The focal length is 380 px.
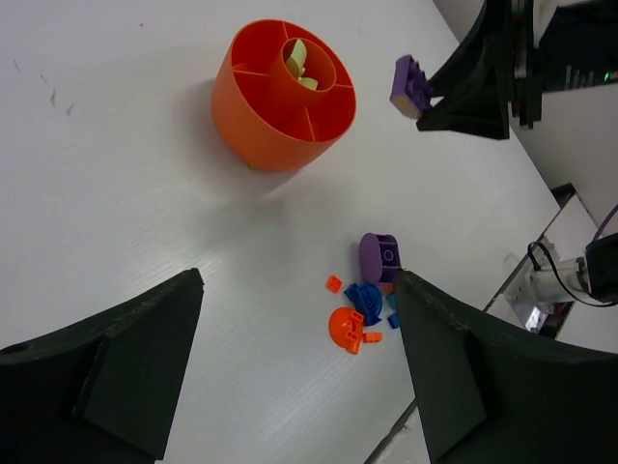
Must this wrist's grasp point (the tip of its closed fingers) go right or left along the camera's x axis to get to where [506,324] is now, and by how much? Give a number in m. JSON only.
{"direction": "right", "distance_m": 0.053}

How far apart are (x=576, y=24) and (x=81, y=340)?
12.33 inches

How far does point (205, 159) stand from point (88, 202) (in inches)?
4.92

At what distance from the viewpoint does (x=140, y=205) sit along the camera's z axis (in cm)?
36.8

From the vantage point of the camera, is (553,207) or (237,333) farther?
(553,207)

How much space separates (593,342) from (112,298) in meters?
0.795

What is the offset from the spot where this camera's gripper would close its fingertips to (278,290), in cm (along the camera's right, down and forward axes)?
(-3.0, 4.5, 26.5)

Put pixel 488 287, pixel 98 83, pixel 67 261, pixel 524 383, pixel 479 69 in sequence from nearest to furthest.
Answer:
1. pixel 524 383
2. pixel 479 69
3. pixel 67 261
4. pixel 98 83
5. pixel 488 287

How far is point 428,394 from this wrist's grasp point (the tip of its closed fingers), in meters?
0.064

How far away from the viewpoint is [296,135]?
39.9 cm

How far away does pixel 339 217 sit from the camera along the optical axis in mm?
486

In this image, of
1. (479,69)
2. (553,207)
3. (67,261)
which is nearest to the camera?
(479,69)

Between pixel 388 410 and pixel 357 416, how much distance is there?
4.5cm

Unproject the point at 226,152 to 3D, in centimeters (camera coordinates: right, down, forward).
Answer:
(-9.9, -9.2, 43.4)

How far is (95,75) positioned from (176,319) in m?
0.368

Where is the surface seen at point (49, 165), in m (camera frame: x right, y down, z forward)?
(-0.238, -0.060, 0.339)

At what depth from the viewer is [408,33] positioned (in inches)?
27.63

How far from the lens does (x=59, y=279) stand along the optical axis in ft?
1.040

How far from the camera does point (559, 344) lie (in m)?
0.075

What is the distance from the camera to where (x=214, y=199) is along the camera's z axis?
40.9cm

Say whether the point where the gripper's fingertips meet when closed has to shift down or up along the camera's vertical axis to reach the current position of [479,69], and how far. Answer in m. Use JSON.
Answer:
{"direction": "up", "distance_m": 0.132}

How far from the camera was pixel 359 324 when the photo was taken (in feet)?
1.462

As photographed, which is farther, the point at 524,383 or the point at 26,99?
the point at 26,99

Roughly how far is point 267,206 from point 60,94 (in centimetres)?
23.1

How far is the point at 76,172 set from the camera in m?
0.348

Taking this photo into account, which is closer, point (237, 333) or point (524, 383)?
point (524, 383)

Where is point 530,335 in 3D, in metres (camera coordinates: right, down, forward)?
(0.048, 0.023, 0.082)
